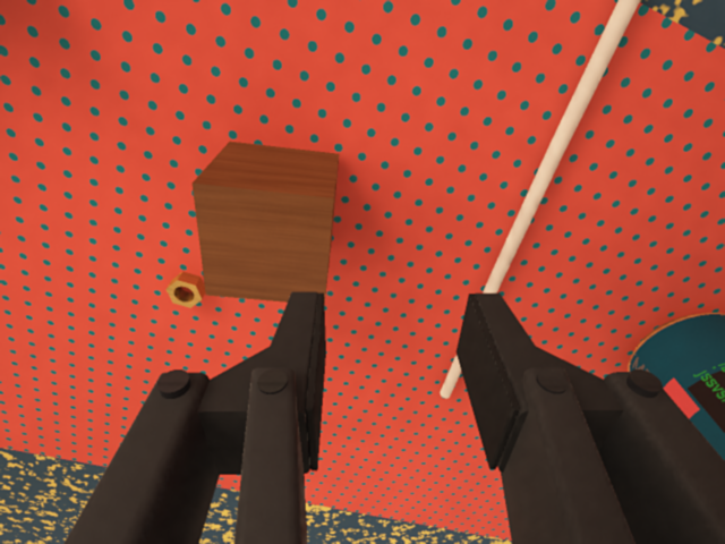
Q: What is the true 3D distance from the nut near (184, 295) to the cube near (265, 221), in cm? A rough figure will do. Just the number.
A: 8
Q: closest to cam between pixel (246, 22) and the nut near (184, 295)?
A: pixel (246, 22)
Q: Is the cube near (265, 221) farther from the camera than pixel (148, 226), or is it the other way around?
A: pixel (148, 226)
